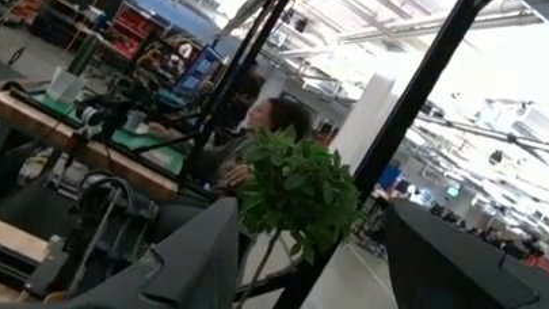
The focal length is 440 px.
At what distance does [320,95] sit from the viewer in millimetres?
5657

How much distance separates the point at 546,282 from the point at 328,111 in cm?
562.9

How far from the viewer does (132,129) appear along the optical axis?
2.097 meters

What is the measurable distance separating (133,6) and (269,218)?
5.426 metres

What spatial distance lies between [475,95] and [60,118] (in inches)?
191.41

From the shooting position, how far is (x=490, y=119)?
17.087 ft

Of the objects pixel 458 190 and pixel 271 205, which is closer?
pixel 271 205

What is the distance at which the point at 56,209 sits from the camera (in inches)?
90.26

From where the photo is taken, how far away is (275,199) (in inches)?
25.74

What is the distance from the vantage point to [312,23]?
5539 mm

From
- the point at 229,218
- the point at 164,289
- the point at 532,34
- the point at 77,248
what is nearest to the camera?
the point at 164,289

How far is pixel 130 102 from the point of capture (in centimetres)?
181.3

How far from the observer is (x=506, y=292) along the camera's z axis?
62 millimetres

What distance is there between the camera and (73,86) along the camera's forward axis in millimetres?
1995

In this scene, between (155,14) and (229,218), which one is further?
(155,14)

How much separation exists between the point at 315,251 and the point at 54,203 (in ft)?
6.770

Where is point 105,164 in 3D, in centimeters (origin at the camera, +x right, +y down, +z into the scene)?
(-65.1, 3.8, 169.6)

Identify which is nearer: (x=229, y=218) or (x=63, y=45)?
(x=229, y=218)

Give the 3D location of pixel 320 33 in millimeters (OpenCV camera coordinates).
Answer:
(585, -1541, 5532)

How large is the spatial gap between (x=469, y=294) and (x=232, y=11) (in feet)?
18.709

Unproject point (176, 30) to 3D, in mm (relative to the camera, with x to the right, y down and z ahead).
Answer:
(-1218, -1550, 5462)

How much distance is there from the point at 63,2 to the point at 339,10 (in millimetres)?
3408

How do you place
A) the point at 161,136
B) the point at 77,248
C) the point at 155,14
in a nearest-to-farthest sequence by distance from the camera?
the point at 77,248 → the point at 161,136 → the point at 155,14
